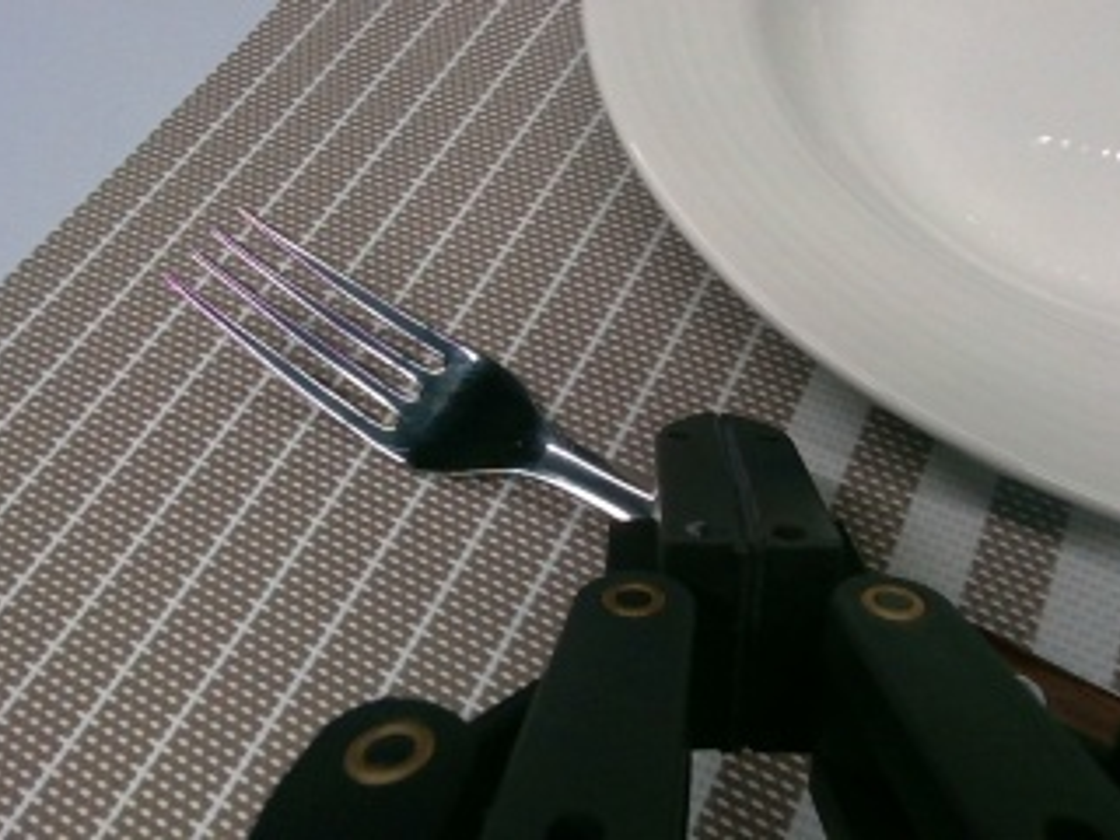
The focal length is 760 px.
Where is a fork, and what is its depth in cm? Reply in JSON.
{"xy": [463, 425], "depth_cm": 12.9}
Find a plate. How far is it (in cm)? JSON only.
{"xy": [1034, 197], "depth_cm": 14.0}
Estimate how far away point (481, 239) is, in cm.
15.0
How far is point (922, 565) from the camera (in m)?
0.118
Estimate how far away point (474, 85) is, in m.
0.168
